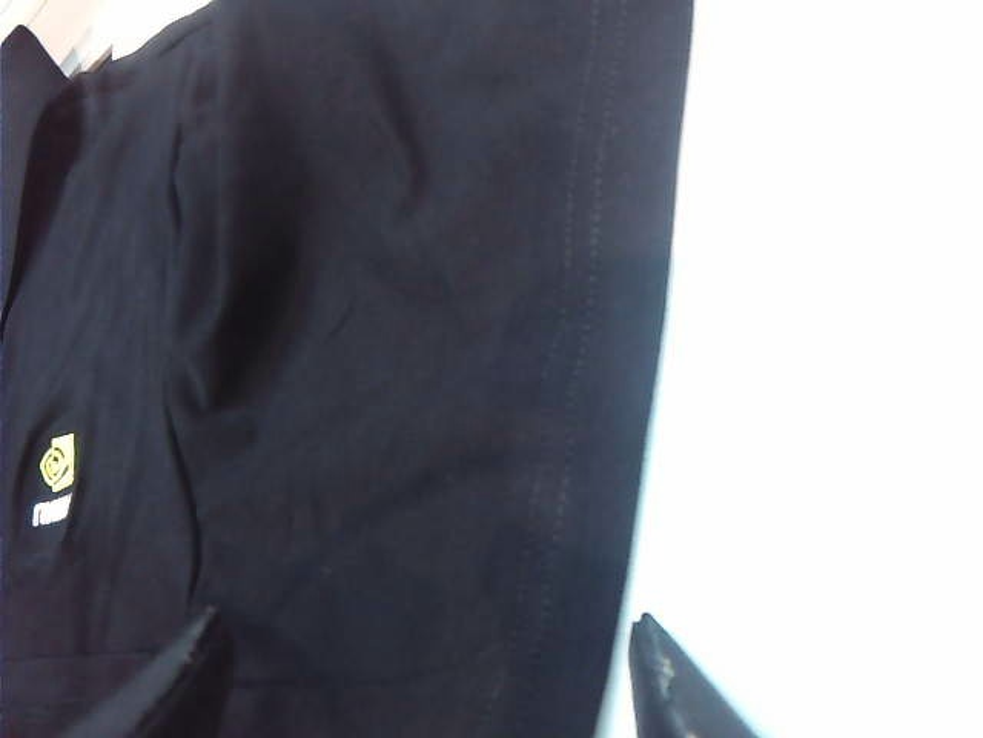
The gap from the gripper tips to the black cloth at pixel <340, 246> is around 0.11 meters.
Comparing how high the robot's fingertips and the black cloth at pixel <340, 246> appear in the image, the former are lower.
